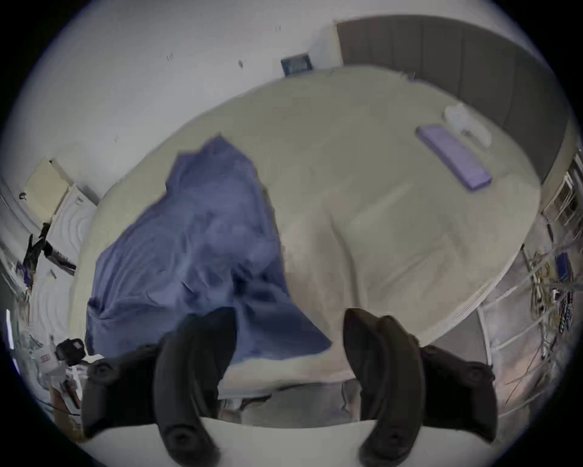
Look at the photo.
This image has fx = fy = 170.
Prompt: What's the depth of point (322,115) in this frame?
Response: Approx. 31.9 cm

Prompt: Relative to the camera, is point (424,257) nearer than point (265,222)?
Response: Yes

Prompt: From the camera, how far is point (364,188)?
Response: Approx. 20.6 cm

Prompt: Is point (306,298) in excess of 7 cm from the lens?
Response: Yes

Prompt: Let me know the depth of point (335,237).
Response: Approx. 18.8 cm

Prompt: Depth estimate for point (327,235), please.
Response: Approx. 19.2 cm

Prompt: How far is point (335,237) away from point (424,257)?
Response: Approx. 10.4 cm

